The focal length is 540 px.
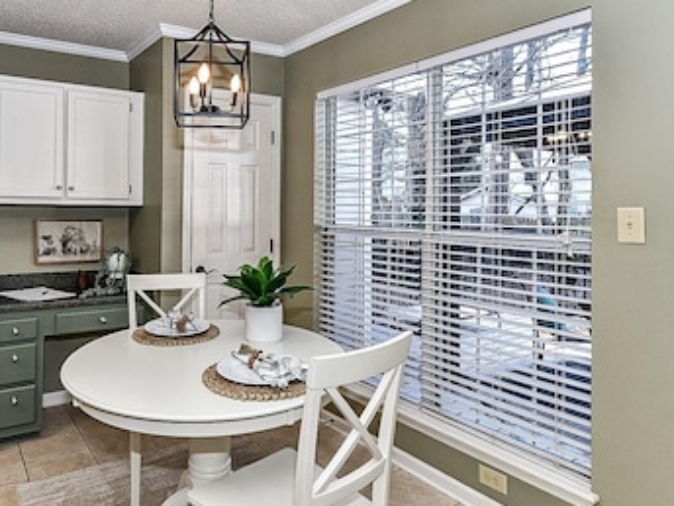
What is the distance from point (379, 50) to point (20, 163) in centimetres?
226

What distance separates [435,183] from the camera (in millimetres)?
2891

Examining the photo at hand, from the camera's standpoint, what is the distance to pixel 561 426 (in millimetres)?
2443

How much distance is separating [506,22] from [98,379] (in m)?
2.24

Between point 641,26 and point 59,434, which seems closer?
point 641,26

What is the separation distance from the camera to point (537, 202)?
247cm

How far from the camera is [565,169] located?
238 centimetres

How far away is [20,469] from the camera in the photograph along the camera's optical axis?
2646 millimetres

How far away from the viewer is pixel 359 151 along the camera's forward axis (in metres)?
3.31

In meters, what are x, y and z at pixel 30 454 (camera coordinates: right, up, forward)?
(-1.72, -1.13, 2.82)

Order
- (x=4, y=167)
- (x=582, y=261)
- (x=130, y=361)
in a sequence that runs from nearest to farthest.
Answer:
(x=130, y=361)
(x=582, y=261)
(x=4, y=167)

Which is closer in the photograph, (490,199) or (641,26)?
(641,26)

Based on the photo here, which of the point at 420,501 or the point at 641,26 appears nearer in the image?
the point at 641,26

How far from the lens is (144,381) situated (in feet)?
5.78

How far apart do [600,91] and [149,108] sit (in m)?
2.55

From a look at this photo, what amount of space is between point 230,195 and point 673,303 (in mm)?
2408

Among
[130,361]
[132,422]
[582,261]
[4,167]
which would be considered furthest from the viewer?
[4,167]

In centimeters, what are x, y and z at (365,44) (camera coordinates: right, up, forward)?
(14, 122, 319)

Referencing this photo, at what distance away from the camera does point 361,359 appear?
148cm

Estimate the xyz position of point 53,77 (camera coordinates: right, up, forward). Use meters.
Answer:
(-1.97, 1.22, 3.39)

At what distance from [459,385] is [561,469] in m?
0.53

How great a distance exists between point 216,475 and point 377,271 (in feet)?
5.11

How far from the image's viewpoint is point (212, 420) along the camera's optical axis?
60.0 inches
